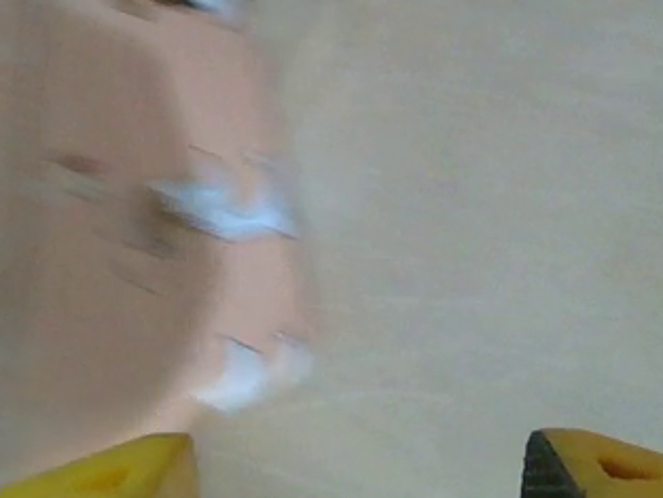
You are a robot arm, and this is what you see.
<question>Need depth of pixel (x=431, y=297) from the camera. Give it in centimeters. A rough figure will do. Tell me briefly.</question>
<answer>The range from the camera to pixel (x=431, y=297) is 16 cm.</answer>
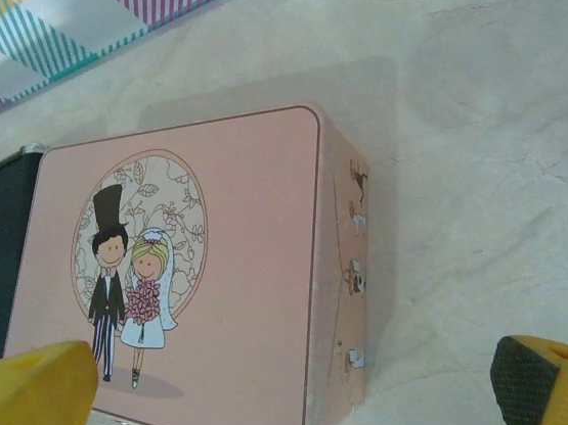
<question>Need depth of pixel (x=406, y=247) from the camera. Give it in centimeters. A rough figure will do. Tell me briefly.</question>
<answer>The range from the camera to pixel (x=406, y=247) is 26 cm.</answer>
